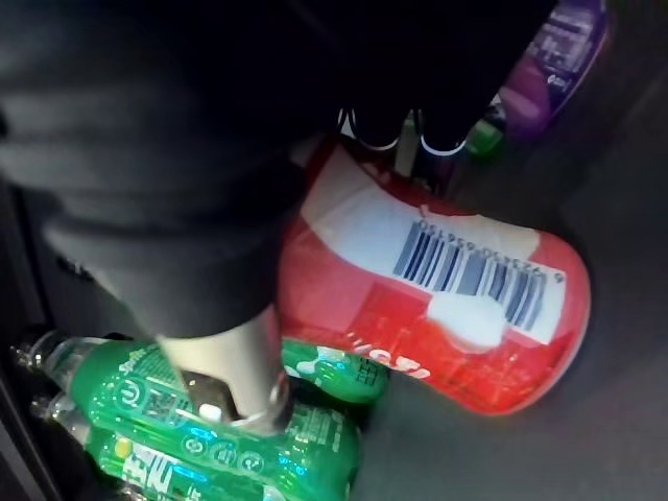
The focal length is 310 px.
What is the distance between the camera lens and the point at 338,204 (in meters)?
0.086

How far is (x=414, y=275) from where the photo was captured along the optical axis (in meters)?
0.086

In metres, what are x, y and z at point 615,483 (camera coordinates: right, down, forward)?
(0.075, 0.057, 0.079)

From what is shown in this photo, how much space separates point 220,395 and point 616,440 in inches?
4.09

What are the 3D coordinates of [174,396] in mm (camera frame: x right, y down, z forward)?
(-95, 83, 198)

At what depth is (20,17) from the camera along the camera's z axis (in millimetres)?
35

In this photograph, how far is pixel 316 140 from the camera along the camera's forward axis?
0.089 meters

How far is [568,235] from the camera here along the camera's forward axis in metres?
0.116

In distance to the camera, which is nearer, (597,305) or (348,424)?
(597,305)

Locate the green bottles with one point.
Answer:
(210,427)

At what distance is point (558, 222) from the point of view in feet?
0.400

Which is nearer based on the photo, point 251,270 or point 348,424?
point 251,270

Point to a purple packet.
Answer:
[552,73]

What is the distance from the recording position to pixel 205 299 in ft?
0.203

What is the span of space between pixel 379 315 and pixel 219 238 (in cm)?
4.8

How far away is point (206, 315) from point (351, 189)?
0.165 ft

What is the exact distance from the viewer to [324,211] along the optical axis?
0.278 feet

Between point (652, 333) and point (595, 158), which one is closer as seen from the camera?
point (652, 333)

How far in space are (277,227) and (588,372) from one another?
0.103 metres
